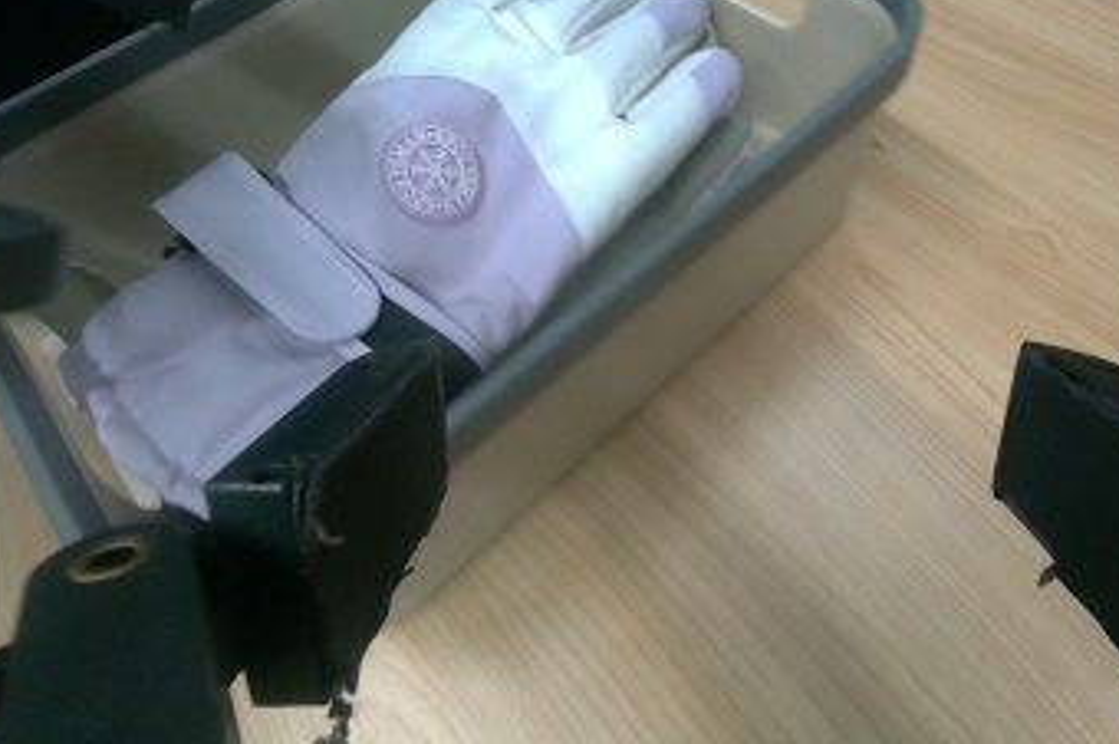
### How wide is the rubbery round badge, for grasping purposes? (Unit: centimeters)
2.8 cm

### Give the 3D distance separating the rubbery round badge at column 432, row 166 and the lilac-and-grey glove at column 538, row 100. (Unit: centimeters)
4.1 cm

